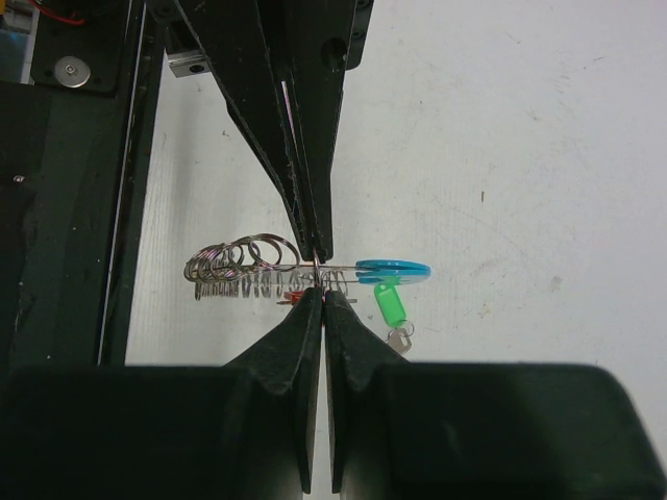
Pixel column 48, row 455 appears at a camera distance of 29 mm.
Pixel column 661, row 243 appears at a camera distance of 497 mm.
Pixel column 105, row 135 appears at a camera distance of 374 mm.
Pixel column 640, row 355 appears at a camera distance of 472 mm.
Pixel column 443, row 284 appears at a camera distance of 429 mm.
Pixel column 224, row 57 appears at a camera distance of 116 mm.
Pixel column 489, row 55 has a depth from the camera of 474 mm.
